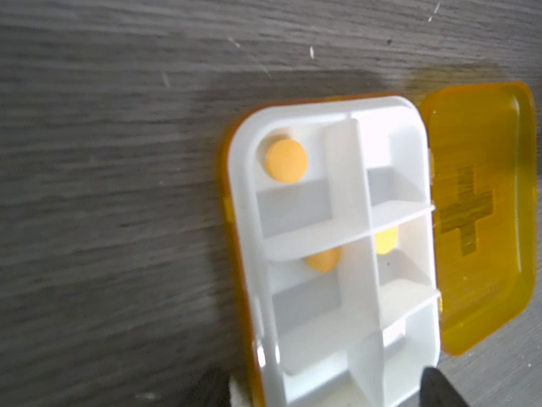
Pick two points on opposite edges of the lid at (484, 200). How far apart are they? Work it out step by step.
True size ≈ 10.1 cm
Opposite edges: (474, 85), (497, 328)
Size in pixels = √((497 - 474)² + (328 - 85)²) = 244 px
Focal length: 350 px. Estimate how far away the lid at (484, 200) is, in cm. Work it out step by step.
Distance from the camera = focal length × true size / size in pixels = 350 × 10.1 / 244 = 14.5 cm
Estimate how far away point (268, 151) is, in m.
0.089
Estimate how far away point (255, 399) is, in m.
0.098
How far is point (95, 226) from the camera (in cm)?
7.7
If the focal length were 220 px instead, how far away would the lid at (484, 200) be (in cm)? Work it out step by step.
Distance from the camera = focal length × true size / size in pixels = 220 × 10.1 / 244 = 9.1 cm
